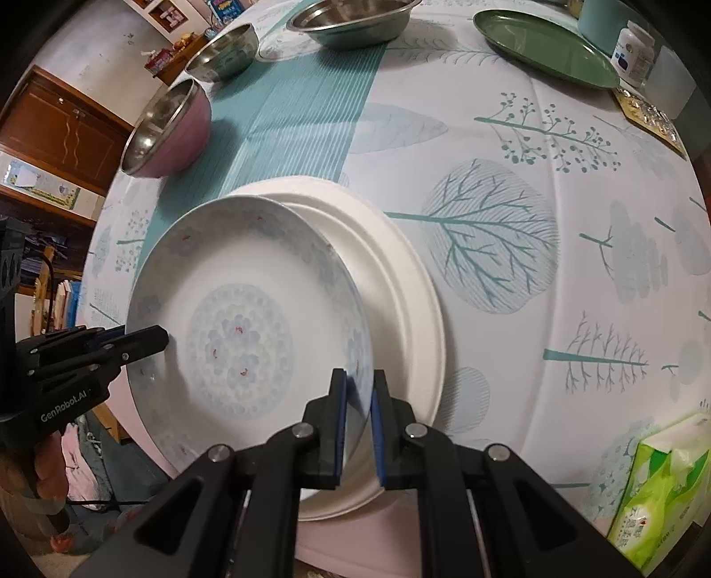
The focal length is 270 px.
depth to the spot at 398,254:
13.6 centimetres
deeper of the spot at 523,218 and the spot at 367,347:
the spot at 523,218
the spot at 339,304 ↔ the spot at 357,277 distance:
3.0 centimetres
less depth (the spot at 339,304 vs the spot at 357,277):
the spot at 339,304
the spot at 243,378–the spot at 367,347 distance:
8.7 centimetres
the spot at 558,415 observed depth:
11.7 centimetres
